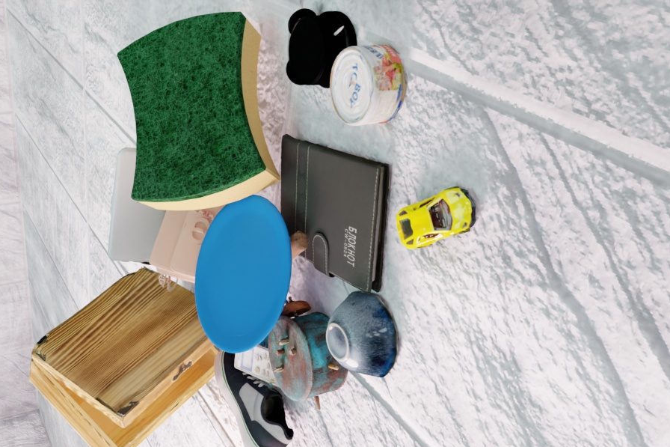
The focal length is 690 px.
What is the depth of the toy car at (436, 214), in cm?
71.0
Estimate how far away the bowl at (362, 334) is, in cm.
85.2
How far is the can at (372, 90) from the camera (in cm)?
75.8
